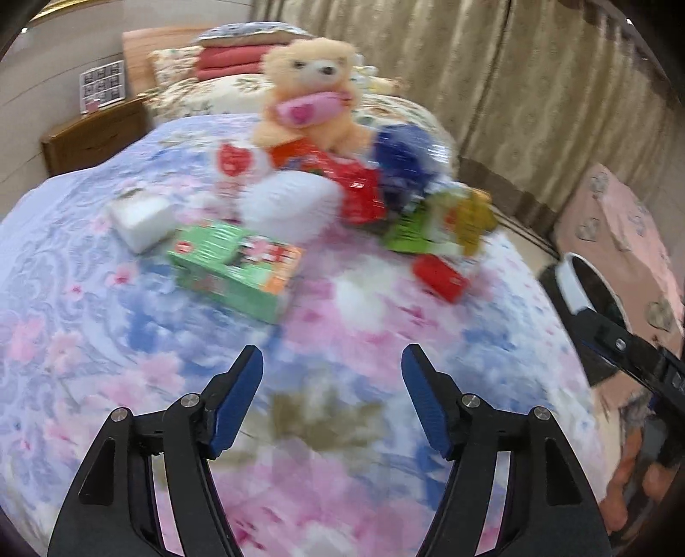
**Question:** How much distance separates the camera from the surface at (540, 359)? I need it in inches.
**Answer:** Estimated at 7.3 in.

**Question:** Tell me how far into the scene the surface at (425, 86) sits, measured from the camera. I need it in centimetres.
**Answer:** Depth: 135.0 cm.

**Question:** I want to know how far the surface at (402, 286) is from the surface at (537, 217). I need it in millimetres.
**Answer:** They're about 2094 mm apart.

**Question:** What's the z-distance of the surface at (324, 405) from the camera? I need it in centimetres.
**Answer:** The camera is 14.0 cm from the surface at (324, 405).

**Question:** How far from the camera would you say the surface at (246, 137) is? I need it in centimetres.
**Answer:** The surface at (246, 137) sits about 39.3 cm away.

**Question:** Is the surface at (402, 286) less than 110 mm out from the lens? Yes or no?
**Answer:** no

